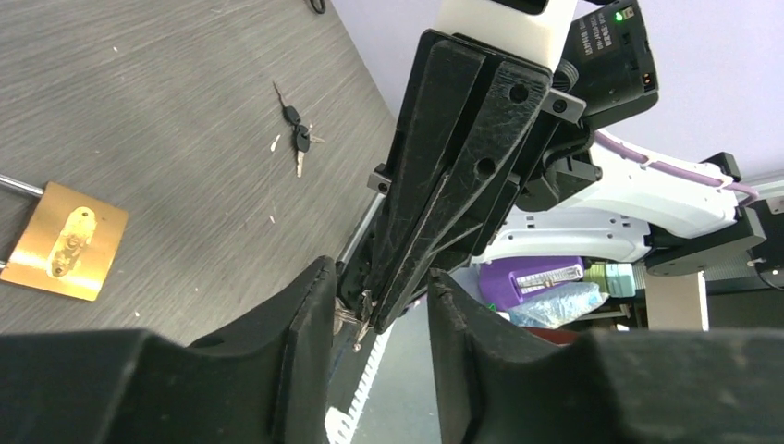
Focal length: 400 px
**Question:** Scanning the photo from top to bottom, do you reach the key at (292, 117) before the padlock?
**Answer:** yes

**Question:** Suppose the frame gets spun around a half turn. Would the key at (292, 117) then be to the right or left of the padlock?
**Answer:** left

**Question:** If someone named the wrong side of the padlock for the key at (292, 117) from the camera's view, which side would the error say: left or right?
**Answer:** left

